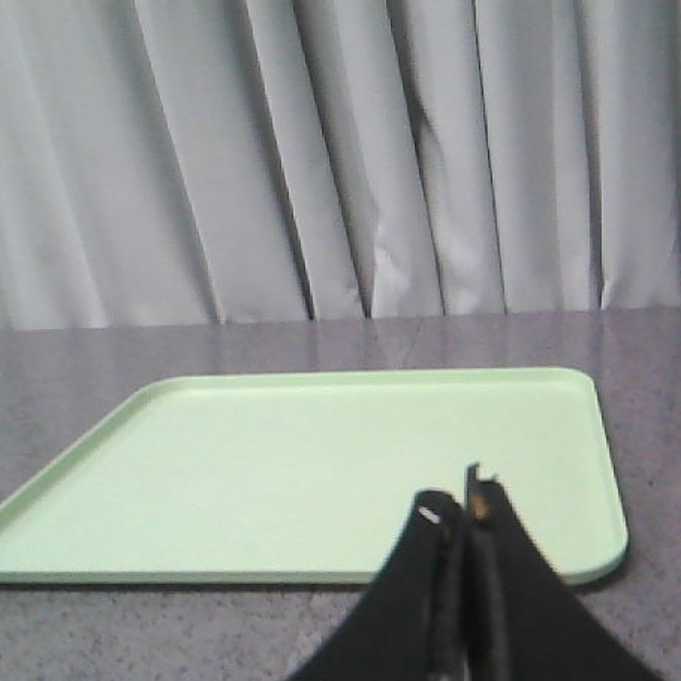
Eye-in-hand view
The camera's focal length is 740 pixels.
Operator: Estimate the left/right move needed to align the gripper with the green tray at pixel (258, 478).
Robot: 12.9 centimetres left.
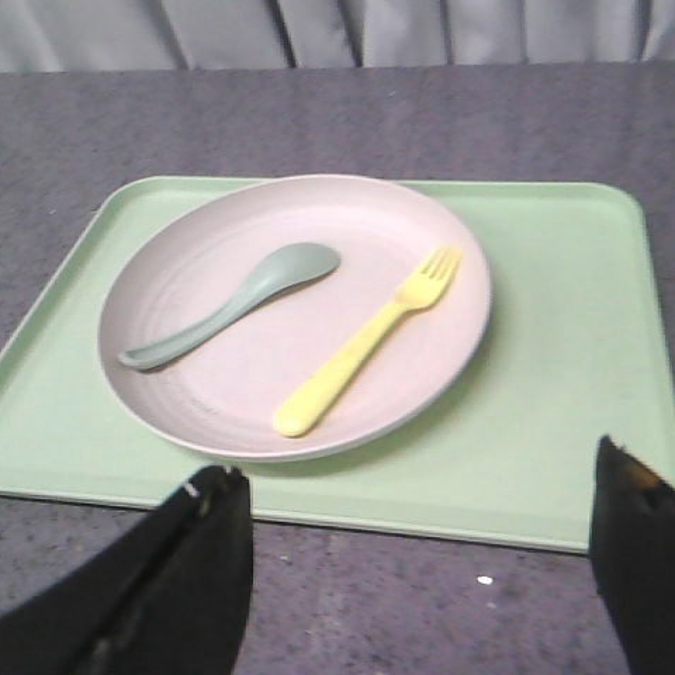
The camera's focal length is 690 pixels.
Operator: Estimate the left/right move needed to align the gripper with the fork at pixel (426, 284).
Robot: 1.0 centimetres right.
